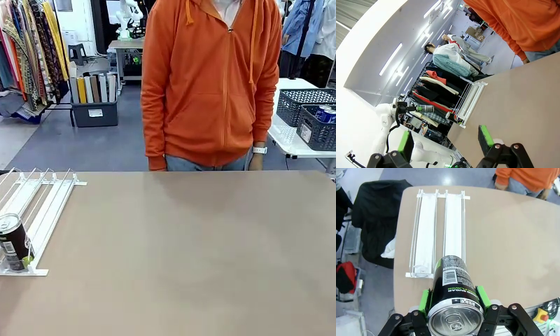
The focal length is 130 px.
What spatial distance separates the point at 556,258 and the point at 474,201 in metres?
0.547

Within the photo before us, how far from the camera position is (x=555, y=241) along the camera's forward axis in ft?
1.805

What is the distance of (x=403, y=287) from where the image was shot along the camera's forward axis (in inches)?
18.42

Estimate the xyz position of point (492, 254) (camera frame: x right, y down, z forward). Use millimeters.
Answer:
(175, -18, 512)

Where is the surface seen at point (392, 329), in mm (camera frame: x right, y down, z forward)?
(-45, 55, 81)

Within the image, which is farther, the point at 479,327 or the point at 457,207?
the point at 457,207

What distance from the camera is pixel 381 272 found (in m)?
1.357

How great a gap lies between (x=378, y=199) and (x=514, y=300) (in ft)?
3.574

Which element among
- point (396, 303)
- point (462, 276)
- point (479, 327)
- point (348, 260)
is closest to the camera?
point (479, 327)

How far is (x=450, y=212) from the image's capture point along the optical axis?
52.8cm

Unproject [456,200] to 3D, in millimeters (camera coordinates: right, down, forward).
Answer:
(28, -270, 541)

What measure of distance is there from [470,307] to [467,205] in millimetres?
531

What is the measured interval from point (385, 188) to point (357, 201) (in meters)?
0.254

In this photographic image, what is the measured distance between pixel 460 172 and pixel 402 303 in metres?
1.848

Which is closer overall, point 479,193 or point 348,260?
point 479,193

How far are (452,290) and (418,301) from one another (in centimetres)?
40.0

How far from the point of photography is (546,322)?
59.9cm

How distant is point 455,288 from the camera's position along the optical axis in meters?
0.113

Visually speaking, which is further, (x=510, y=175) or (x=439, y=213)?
(x=510, y=175)

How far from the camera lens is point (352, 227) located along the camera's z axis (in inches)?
49.83

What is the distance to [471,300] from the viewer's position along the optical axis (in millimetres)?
102

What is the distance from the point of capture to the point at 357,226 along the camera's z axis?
883 mm

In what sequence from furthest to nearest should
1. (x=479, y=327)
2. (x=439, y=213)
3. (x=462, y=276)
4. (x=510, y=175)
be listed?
(x=510, y=175)
(x=439, y=213)
(x=462, y=276)
(x=479, y=327)
